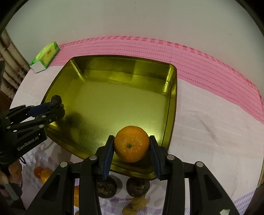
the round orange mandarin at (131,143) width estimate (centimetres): 3.7
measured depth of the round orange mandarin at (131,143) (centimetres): 9.6
